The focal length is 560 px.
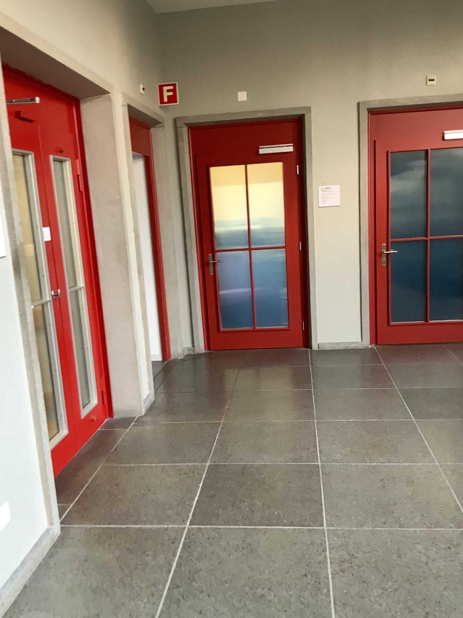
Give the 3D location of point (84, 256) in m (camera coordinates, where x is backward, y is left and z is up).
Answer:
(-4.06, 1.07, 0.38)

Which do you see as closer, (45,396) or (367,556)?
(367,556)

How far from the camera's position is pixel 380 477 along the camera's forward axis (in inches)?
124

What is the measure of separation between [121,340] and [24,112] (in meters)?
1.74

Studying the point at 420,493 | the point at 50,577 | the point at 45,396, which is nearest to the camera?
the point at 50,577

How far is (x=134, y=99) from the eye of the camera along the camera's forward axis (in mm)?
4654

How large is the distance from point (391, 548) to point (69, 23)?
132 inches

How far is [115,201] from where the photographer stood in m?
4.12

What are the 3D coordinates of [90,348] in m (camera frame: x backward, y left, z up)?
(-4.09, 1.04, -0.29)

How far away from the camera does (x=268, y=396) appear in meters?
4.60

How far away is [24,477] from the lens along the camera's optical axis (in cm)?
256

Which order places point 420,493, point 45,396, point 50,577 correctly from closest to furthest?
point 50,577 → point 420,493 → point 45,396

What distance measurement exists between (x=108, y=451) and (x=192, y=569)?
1426 millimetres

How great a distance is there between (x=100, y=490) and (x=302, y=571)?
1327 mm

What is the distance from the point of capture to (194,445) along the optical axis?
3.74m

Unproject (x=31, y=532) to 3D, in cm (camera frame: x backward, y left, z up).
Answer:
(-262, 94, -105)

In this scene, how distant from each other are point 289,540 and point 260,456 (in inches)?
35.5

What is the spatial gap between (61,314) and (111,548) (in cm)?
155

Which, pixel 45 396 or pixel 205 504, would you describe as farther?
pixel 45 396

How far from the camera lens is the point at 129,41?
454 cm

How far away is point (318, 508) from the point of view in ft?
9.46

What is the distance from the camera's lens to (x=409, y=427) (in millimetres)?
3789

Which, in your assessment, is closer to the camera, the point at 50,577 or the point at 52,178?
the point at 50,577
